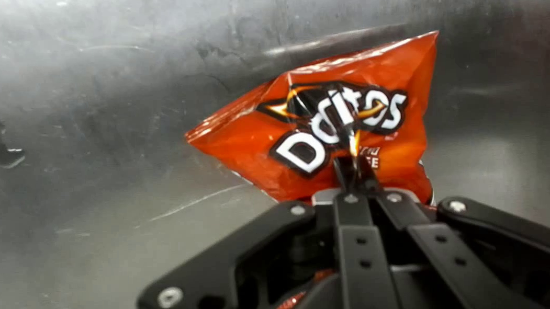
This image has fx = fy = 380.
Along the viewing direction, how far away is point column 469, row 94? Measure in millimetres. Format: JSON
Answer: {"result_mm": 226}
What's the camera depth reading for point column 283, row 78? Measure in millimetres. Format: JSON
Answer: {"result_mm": 150}
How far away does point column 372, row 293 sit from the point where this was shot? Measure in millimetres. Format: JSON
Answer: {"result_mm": 78}
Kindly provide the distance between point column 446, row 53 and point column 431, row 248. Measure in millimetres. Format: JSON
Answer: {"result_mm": 159}
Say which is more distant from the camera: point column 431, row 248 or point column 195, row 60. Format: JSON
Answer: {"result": "point column 195, row 60"}
